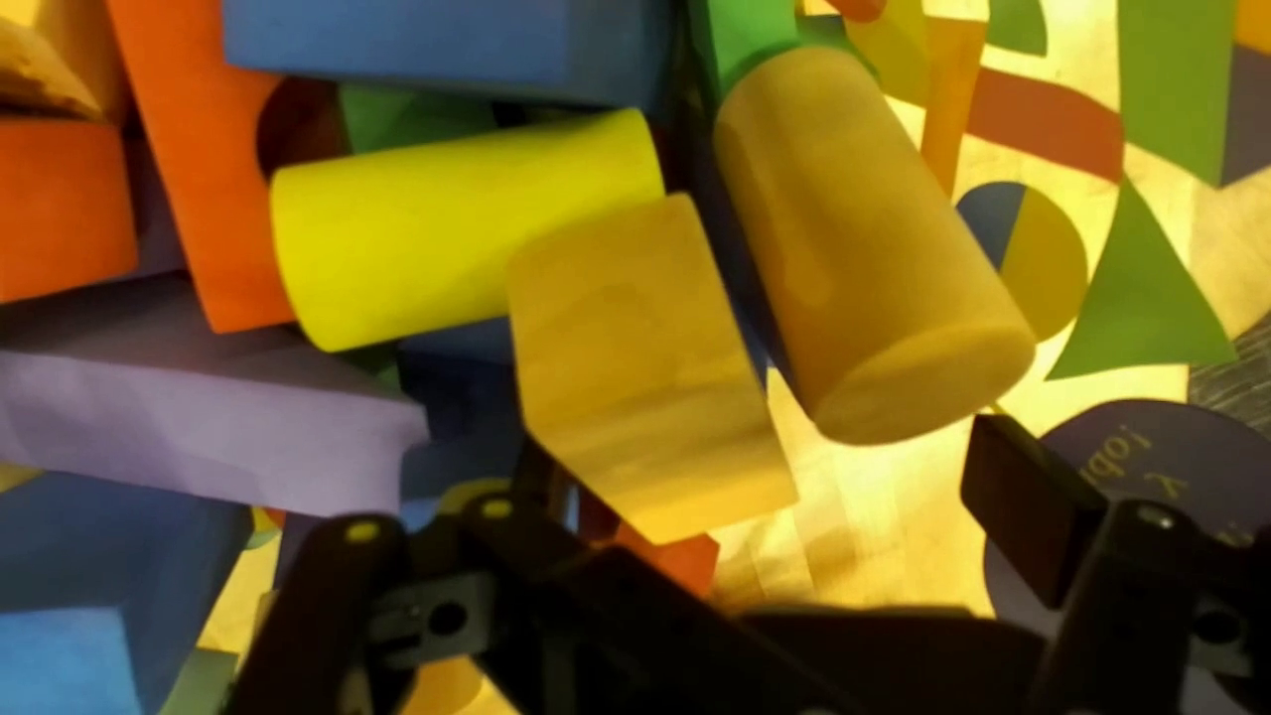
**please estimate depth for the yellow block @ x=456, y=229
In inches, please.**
approximately 5.4 inches

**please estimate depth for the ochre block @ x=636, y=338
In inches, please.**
approximately 4.9 inches

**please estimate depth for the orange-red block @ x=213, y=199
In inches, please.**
approximately 6.2 inches

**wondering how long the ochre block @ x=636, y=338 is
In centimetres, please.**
approximately 7.0 centimetres

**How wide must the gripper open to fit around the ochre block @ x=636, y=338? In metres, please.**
approximately 0.038 metres

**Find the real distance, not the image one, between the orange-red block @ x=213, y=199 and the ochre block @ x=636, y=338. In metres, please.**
approximately 0.101 metres

